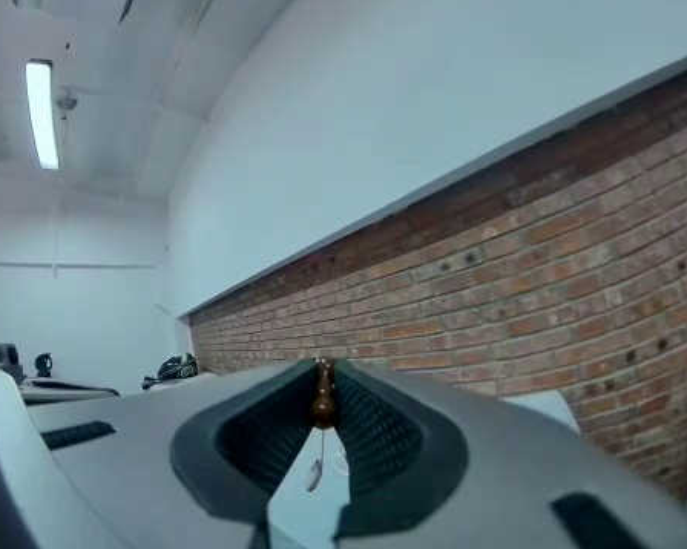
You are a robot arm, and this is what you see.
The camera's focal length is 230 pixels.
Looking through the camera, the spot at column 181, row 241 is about 2.130 m away.
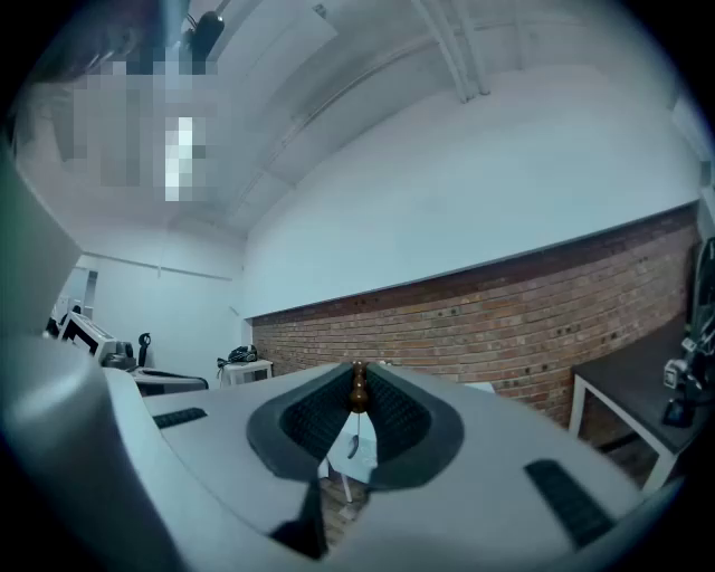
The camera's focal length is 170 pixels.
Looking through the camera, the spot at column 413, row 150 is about 1.054 m away.
